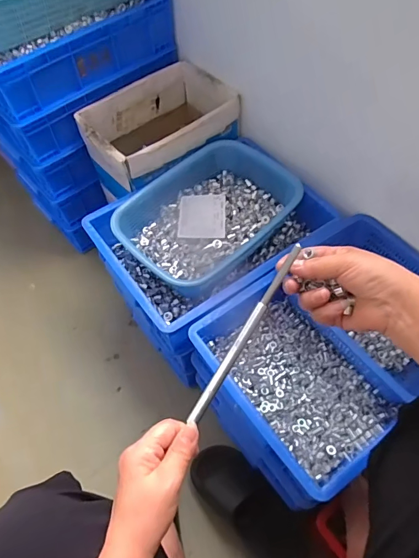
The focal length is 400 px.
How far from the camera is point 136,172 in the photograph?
776mm

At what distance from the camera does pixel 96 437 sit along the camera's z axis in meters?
0.87

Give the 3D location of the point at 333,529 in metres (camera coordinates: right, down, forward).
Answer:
(0.208, 0.421, 0.668)

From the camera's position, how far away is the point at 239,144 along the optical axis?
832mm

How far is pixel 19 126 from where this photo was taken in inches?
30.94

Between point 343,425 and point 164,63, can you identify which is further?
point 164,63

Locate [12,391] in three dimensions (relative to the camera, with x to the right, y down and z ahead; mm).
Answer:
(-450, 258, 910)

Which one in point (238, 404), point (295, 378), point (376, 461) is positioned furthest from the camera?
point (295, 378)

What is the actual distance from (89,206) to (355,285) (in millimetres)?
830

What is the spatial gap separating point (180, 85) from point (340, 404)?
0.78 m

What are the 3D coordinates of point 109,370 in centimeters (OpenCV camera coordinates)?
(-23.5, 21.5, 93.5)

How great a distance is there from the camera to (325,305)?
1.287 ft

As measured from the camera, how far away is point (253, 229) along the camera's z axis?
0.78m

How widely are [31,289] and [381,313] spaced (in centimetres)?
93.3

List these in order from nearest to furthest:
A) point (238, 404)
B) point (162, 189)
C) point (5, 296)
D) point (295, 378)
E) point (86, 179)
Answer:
point (238, 404)
point (295, 378)
point (162, 189)
point (86, 179)
point (5, 296)

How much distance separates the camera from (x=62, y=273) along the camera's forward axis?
1.08m

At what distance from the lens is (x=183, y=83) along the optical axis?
0.95m

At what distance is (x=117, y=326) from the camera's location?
0.99m

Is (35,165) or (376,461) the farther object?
(35,165)

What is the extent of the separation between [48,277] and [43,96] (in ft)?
1.55

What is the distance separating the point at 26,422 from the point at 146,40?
88.2 centimetres

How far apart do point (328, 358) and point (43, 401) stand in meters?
0.64

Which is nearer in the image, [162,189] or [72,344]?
[162,189]
